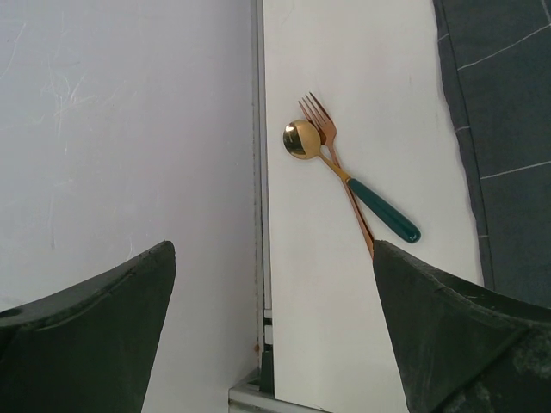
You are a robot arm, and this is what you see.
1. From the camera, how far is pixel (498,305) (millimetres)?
77 millimetres
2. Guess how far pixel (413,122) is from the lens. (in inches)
11.9 inches
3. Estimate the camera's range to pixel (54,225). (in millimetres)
290 millimetres
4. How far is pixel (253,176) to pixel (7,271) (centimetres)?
30.2 centimetres
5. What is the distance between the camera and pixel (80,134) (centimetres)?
31.8 centimetres
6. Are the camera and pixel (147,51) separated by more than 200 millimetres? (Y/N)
Y
